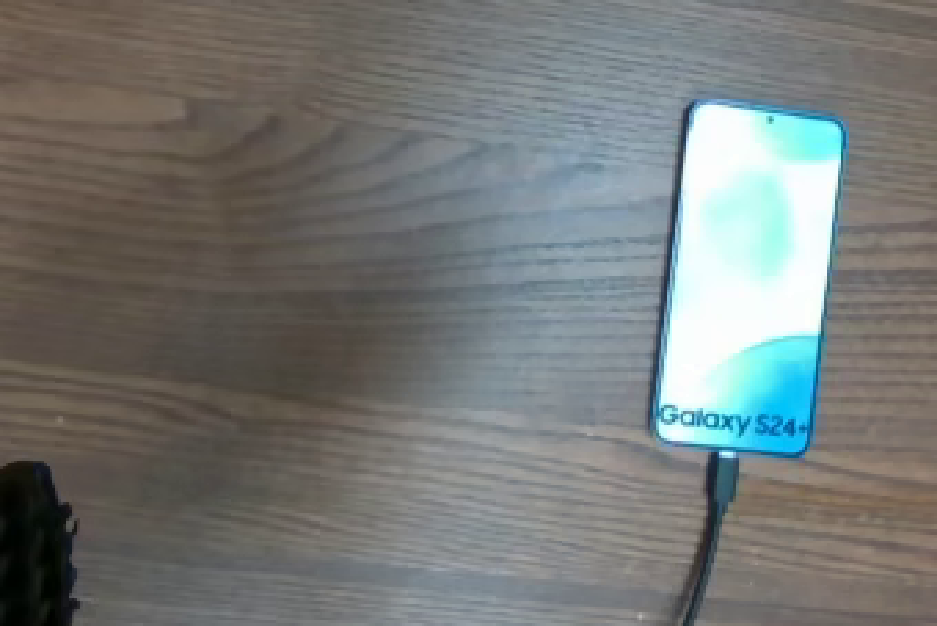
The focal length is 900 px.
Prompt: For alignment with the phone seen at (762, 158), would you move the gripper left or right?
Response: right

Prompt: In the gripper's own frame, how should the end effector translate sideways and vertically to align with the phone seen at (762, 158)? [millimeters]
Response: 121 mm right and 92 mm down

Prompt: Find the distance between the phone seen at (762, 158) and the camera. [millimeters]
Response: approx. 412 mm

